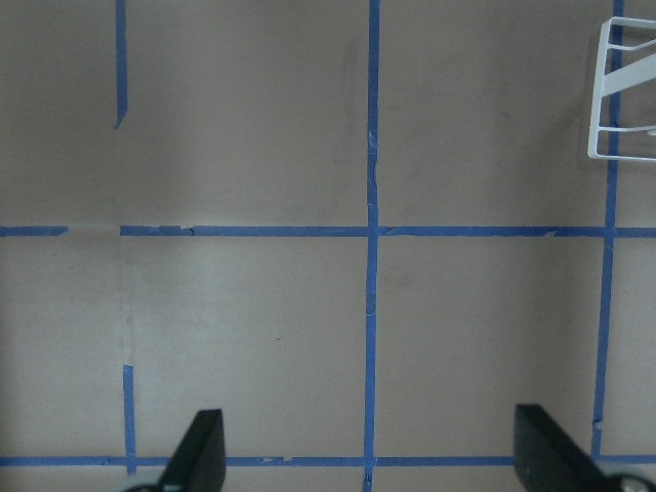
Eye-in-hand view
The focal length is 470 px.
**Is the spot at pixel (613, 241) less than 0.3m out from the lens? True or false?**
false

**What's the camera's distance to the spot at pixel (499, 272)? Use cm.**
47.9cm.

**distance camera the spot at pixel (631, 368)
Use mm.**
Close to 489mm.

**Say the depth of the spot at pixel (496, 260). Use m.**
Close to 0.478m.

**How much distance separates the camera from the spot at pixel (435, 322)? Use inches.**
Approximately 19.0in.

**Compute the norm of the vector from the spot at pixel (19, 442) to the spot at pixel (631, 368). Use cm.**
Around 63.9cm, point to point.

